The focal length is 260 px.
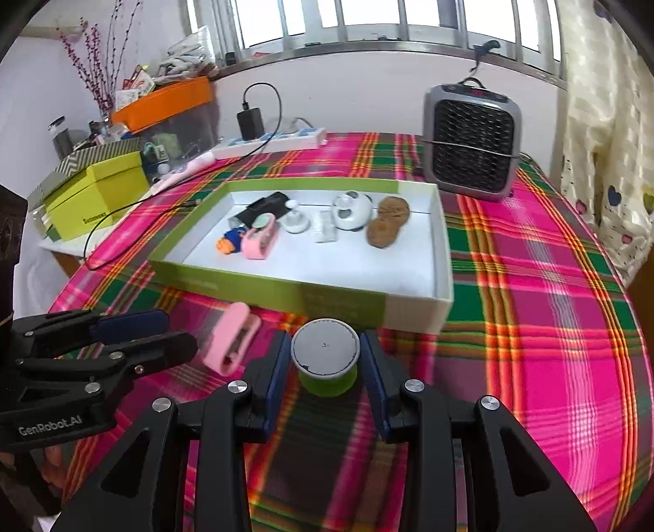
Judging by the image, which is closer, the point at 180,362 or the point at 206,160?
the point at 180,362

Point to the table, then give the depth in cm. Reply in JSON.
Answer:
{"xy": [534, 327], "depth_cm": 13.9}

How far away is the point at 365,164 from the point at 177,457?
0.39m

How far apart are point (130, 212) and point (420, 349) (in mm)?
516

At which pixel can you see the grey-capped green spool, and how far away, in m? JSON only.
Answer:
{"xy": [326, 361], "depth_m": 0.112}

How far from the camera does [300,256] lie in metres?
0.22

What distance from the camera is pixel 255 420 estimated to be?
2.62 inches

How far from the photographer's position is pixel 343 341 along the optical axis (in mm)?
118

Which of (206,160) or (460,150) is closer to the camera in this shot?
(460,150)

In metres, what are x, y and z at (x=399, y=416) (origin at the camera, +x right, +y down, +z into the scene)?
(0.023, 0.046, 0.068)

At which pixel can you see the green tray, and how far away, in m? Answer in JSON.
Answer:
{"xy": [282, 291], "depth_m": 0.158}

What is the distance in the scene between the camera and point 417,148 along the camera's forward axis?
0.41 metres

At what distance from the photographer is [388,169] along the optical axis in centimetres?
34.1

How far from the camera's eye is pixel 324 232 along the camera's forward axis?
0.705ft

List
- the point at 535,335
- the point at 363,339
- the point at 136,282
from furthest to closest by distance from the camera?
1. the point at 136,282
2. the point at 535,335
3. the point at 363,339

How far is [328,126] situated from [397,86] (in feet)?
0.64

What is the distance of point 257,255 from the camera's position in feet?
0.70

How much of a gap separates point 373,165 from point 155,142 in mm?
538

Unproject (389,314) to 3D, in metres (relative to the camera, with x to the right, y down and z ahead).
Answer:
(0.037, 0.028, 0.147)

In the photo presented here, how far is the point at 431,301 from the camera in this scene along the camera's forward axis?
0.13 meters
